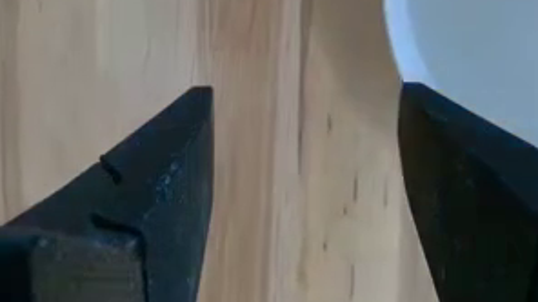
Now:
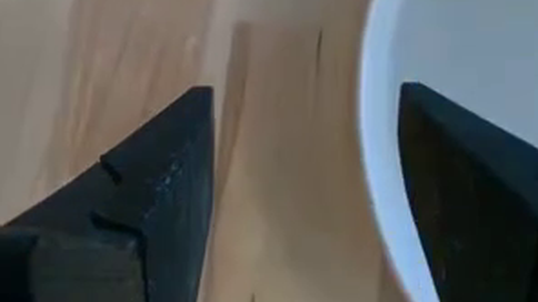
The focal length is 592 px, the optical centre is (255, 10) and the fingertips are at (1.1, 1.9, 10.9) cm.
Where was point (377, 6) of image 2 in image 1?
out of view
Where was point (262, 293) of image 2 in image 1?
[335, 115]
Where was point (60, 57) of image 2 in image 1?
out of view
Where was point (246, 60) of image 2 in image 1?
out of view
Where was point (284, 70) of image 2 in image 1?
out of view
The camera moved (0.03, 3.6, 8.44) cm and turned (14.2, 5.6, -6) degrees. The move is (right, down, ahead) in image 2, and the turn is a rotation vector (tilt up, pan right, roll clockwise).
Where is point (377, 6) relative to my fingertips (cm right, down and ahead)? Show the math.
In image 1: out of view, so can't triangulate
Depth ≈ 15.7 cm
Right of the camera = (x - centre x) · depth / focal length = (377 - 255) · 15.7 / 592 = 3.2 cm
Down from the camera = (y - centre y) · depth / focal length = (6 - 10) · 15.7 / 592 = -0.1 cm
Offset = (right, down, depth) - fingertips = (3.2, -0.1, 15.7) - (1.1, 1.9, 10.9) = (2.1, -2.0, 4.8) cm
Is that point where the fingertips would close? no
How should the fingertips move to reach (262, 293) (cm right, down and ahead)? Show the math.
In image 1: (335, 115)
Lens distortion: small, but there's too little parallax to triangulate reliably
Depth ≈ 15.6 cm
Right of the camera = (x - centre x) · depth / focal length = (262 - 255) · 15.6 / 592 = 0.2 cm
Down from the camera = (y - centre y) · depth / focal length = (293 - 10) · 15.6 / 592 = 7.5 cm
Offset = (right, down, depth) - fingertips = (0.2, 7.5, 15.6) - (1.1, 1.9, 10.9) = (-0.9, 5.6, 4.7) cm
Is that point where the fingertips would close? no
